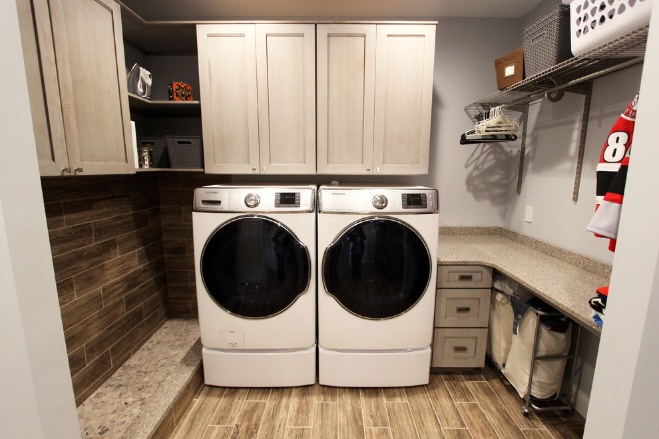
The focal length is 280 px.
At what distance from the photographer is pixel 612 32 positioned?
104 cm

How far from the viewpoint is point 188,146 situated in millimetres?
1892

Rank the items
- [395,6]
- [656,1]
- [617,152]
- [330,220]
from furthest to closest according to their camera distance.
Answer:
1. [395,6]
2. [330,220]
3. [617,152]
4. [656,1]

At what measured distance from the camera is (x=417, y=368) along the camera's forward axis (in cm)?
173

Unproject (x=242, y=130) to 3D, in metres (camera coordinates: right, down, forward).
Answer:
(-0.57, -0.59, 1.85)

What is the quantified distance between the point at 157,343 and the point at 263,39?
7.07ft

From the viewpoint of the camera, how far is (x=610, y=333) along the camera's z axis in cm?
73

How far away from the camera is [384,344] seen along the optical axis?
1685 mm

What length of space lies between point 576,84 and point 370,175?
1234 millimetres

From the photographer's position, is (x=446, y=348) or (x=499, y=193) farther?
(x=499, y=193)

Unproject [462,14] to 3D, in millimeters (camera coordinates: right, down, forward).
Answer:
(966, -1494, 2059)

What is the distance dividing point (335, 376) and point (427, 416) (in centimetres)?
55

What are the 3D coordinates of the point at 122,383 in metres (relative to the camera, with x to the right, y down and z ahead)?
(-1.18, 0.94, 1.62)

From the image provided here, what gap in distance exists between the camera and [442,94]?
2.18m

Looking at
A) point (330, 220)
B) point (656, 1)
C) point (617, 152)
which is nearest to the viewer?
point (656, 1)

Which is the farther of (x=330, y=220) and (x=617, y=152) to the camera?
(x=330, y=220)

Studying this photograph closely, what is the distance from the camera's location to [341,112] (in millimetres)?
1825

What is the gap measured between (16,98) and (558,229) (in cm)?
246

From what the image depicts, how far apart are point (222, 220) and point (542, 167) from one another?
2.09 meters

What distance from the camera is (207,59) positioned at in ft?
5.81

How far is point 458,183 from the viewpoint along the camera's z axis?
2.28 meters

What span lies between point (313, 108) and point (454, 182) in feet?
4.19

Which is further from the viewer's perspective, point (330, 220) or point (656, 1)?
point (330, 220)
